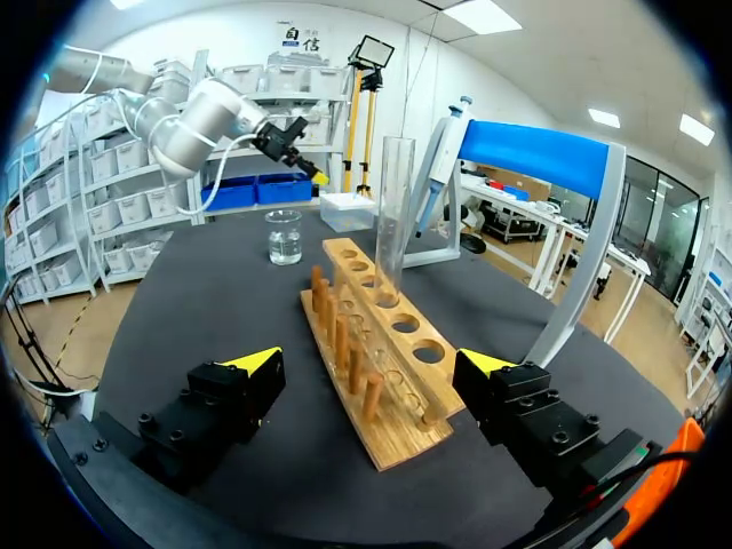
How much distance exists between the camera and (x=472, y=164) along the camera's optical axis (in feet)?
9.913

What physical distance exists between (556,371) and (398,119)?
106.89 inches

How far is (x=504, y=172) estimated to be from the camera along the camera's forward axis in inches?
105.77

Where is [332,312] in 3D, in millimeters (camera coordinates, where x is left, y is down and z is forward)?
(35, 41, 211)

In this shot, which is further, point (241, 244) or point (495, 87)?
point (495, 87)

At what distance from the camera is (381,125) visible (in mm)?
2242

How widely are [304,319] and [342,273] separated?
0.097m

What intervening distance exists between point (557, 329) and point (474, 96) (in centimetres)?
360.1

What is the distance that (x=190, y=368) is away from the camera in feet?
0.621

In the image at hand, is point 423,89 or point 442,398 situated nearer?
point 442,398

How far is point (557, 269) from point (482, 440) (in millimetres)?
3161

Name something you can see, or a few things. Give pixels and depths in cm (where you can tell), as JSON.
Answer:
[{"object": "blue-topped stand", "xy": [538, 154], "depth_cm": 20.6}, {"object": "wooden rack", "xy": [395, 332], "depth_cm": 16.2}, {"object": "beaker", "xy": [283, 237]}, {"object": "tip box", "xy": [345, 208], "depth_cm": 53.6}, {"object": "test tube", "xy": [395, 206], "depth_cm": 15.0}, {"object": "pipette", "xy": [440, 160], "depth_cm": 30.1}]

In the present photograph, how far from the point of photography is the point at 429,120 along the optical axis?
96.27 inches

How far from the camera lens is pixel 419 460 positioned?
14.4 cm

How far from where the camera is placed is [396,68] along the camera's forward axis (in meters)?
1.962

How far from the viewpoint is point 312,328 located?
262mm

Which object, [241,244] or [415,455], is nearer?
[415,455]

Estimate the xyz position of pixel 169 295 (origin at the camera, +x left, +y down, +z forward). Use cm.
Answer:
(32.4, 4.6, 28.7)
